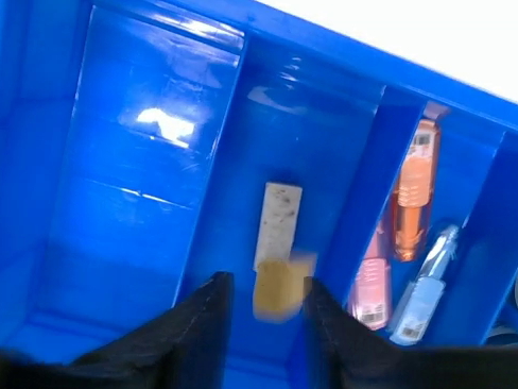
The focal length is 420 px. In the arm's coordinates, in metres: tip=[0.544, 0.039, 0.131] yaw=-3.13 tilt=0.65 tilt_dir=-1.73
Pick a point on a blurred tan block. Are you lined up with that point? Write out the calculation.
Blurred tan block: pixel (280, 289)
Going straight down, the gripper lands at: (251, 224)
Error right in the picture: about 0.017 m
Error up in the picture: about -0.037 m
Picture right, in the arm's axes = (cos(yaw), sin(yaw)) = (cos(-3.13), sin(-3.13)) = (-1.000, -0.012)
Picture up, in the arm's axes = (-sin(yaw), cos(yaw)) = (0.012, -1.000)
Move = error right * picture right + error up * picture up = 0.017 * (-1.000, -0.012) + (-0.037) * (0.012, -1.000) = (-0.017, 0.037) m
New position = tip + move = (0.544, 0.039) + (-0.017, 0.037) = (0.527, 0.076) m
Length of the move = sqrt((-0.017)^2 + 0.037^2) = 0.041 m
Lined up (within 0.02 m)? 0.041 >= 0.02, so no
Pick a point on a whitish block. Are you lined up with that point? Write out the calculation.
Whitish block: pixel (280, 218)
Going straight down, the gripper lands at: (251, 224)
Error right in the picture: about 0.016 m
Error up in the picture: about 0.006 m
Picture right, in the arm's axes = (cos(yaw), sin(yaw)) = (cos(-3.13), sin(-3.13)) = (-1.000, -0.012)
Picture up, in the arm's axes = (-sin(yaw), cos(yaw)) = (0.012, -1.000)
Move = error right * picture right + error up * picture up = 0.016 * (-1.000, -0.012) + 0.006 * (0.012, -1.000) = (-0.016, -0.006) m
New position = tip + move = (0.544, 0.039) + (-0.016, -0.006) = (0.528, 0.033) m
Length of the move = sqrt((-0.016)^2 + (-0.006)^2) = 0.017 m
Lined up (within 0.02 m)? 0.017 < 0.02, so yes
